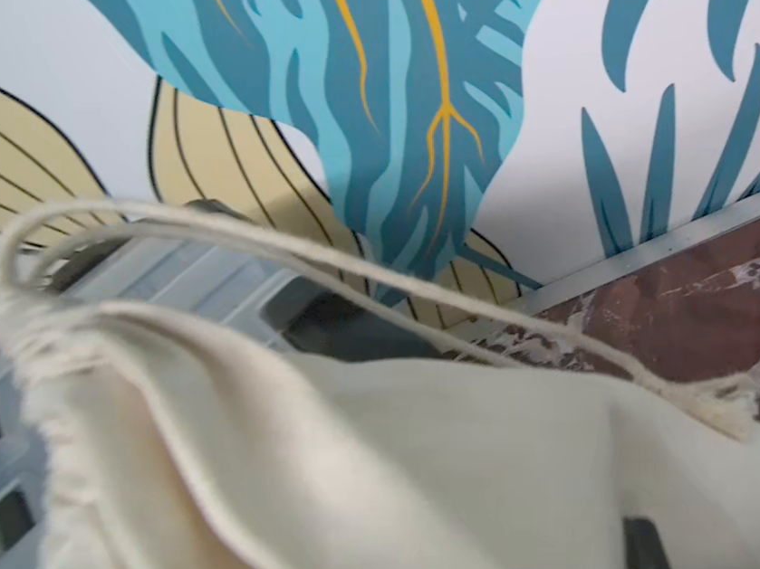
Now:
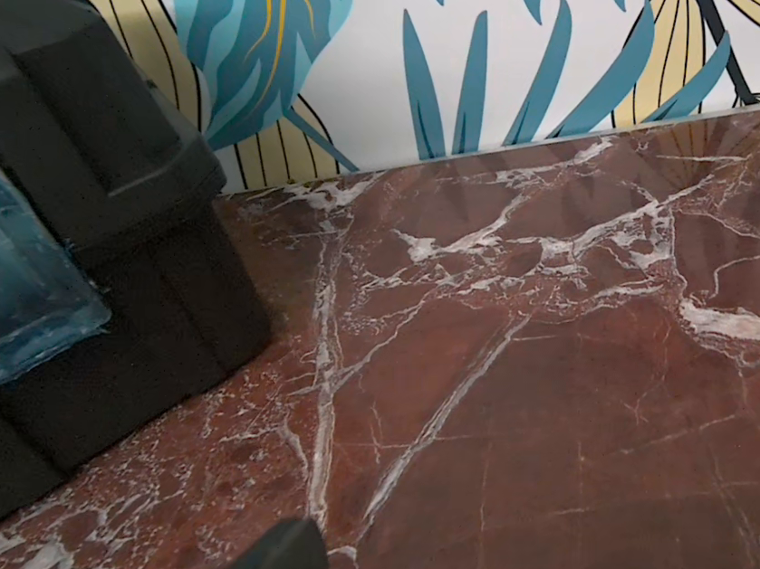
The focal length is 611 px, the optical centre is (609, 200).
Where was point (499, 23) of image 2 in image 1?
[688, 92]
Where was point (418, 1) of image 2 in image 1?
[597, 95]
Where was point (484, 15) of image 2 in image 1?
[671, 89]
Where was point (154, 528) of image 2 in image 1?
out of view
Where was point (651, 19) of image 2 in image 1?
out of view
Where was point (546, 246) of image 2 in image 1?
out of view
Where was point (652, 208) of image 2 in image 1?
out of view
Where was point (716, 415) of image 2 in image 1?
out of view
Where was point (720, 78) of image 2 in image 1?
out of view
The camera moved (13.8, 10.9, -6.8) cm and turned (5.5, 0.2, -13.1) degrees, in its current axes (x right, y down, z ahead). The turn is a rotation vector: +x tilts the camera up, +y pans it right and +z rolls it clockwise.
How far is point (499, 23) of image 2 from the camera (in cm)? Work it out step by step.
Same point in image 1: (688, 92)
Lens distortion: small, but non-square pixels can throw off triangulation
Estimated depth ~ 45.1 cm
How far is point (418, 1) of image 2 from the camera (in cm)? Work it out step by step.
Same point in image 1: (597, 95)
Lens distortion: small, but non-square pixels can throw off triangulation
Estimated depth ~ 43.6 cm
